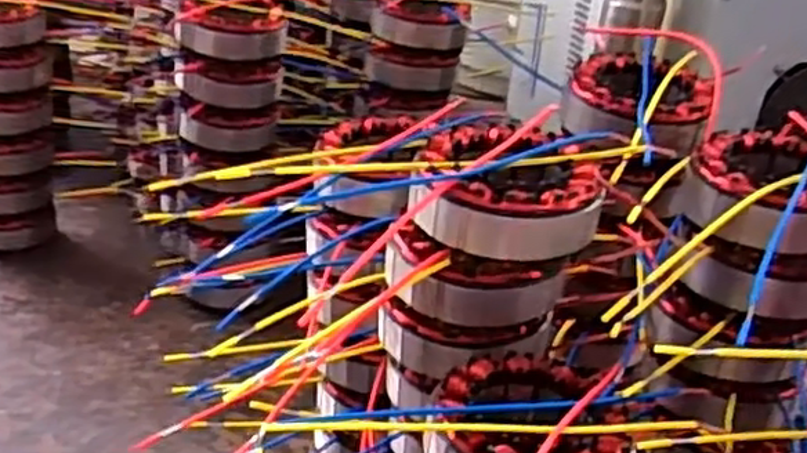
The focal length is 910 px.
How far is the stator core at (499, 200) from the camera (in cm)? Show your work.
Opposite edges: (409, 193), (604, 193)
Real size: about 9.1 cm
Size in the image = 604 - 409 = 195 px
Depth = focal length * real size / size in the image = 910 * 9.1 / 195 = 42.5 cm
